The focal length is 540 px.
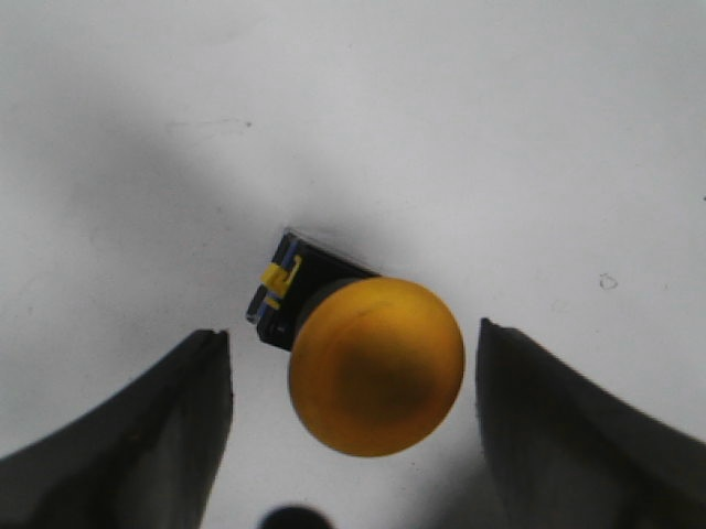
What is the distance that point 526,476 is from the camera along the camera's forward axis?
9.5 centimetres

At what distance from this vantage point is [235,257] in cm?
17.3

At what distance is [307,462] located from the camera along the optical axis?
19.3 cm

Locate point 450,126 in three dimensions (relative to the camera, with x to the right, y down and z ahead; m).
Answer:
(0.034, -0.040, 0.188)

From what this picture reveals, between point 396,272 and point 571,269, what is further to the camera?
point 571,269

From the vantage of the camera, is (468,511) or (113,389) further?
(468,511)

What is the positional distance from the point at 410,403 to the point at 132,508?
57 millimetres

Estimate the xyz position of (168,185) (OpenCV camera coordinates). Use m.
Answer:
(-0.056, -0.016, 0.164)

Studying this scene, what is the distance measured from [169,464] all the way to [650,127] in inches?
8.21

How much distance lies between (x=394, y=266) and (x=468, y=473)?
3.58 inches

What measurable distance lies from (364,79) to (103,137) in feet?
0.267

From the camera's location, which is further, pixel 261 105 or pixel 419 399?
pixel 261 105

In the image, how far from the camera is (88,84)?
15.3 cm

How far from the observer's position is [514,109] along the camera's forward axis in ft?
0.638

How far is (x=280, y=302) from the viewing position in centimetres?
14.3

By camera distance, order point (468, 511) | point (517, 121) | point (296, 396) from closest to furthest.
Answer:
1. point (296, 396)
2. point (517, 121)
3. point (468, 511)

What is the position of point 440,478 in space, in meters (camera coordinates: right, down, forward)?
(0.033, 0.092, 0.210)

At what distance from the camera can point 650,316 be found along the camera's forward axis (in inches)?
8.99

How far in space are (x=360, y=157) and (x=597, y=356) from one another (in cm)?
13.1

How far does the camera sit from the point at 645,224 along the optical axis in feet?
0.722

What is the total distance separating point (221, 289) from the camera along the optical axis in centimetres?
17.4

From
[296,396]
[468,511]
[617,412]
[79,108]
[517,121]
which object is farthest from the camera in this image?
[468,511]

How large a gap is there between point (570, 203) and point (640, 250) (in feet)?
0.132
